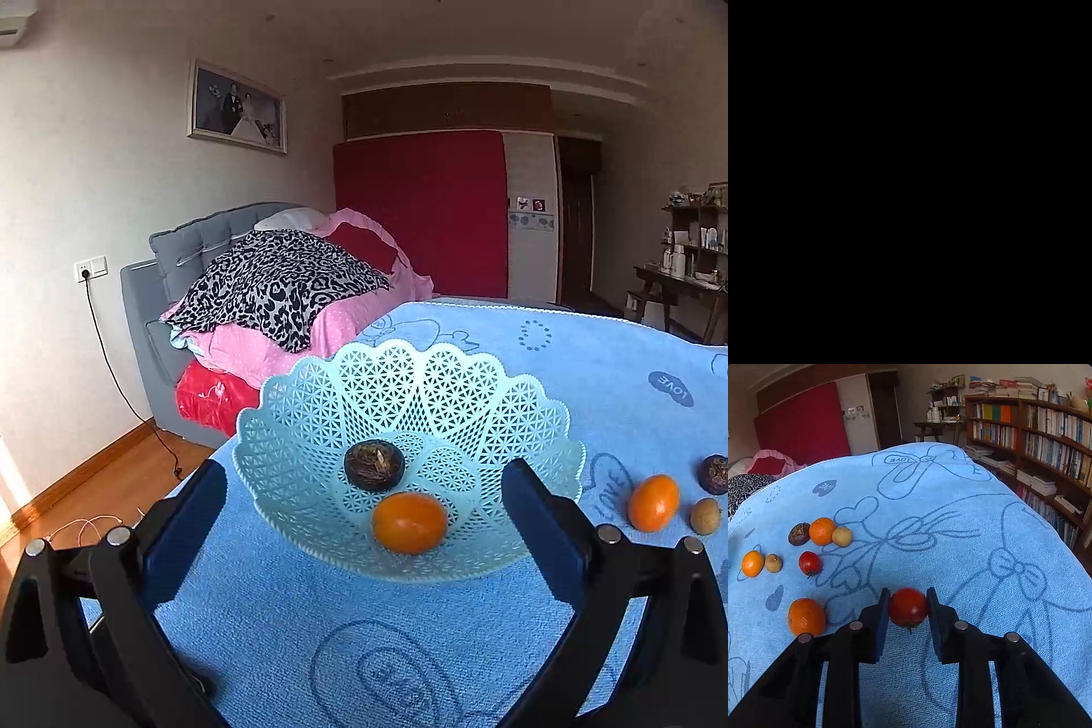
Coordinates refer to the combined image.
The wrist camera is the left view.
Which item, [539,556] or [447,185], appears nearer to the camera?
[539,556]

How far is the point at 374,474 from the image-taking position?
205mm

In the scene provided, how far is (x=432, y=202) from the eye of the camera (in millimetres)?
3168

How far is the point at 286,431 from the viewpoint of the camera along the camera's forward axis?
0.768 feet

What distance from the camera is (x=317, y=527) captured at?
173 mm

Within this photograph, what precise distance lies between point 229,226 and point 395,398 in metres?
1.848

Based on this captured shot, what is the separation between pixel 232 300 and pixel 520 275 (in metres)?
3.051

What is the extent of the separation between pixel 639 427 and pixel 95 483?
1852 mm

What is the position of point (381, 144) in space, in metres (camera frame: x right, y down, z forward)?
(0.192, -2.349, 3.145)

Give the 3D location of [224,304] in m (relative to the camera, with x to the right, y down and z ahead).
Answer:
(-0.559, -0.241, 1.294)

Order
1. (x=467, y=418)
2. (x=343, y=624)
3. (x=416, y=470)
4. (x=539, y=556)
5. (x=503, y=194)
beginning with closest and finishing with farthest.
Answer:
(x=539, y=556), (x=343, y=624), (x=416, y=470), (x=467, y=418), (x=503, y=194)

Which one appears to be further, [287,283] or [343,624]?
[287,283]

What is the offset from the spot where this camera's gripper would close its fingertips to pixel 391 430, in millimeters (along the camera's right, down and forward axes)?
(23, 17, 145)

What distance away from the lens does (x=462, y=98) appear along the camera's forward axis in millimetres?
2780

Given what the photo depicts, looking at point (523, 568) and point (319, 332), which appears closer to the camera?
point (523, 568)

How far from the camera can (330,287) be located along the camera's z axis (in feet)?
3.930

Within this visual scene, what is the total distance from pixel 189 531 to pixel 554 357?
1.382 ft

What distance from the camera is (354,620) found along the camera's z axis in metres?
0.136

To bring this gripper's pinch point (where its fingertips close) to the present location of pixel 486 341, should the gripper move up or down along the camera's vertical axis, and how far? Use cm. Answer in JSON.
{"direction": "up", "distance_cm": 6.6}

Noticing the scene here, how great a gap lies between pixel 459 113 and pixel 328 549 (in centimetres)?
401.2

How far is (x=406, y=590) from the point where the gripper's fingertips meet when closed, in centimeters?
8.9

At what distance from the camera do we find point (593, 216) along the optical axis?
427.1cm

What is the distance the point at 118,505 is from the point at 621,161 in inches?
221.88

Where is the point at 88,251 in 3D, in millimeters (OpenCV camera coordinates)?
(-1257, -514, 1132)

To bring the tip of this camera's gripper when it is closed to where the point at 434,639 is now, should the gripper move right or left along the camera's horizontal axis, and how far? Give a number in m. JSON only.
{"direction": "right", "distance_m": 0.035}

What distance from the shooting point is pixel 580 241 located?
444.7 centimetres

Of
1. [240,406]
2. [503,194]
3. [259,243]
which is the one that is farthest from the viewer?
[503,194]
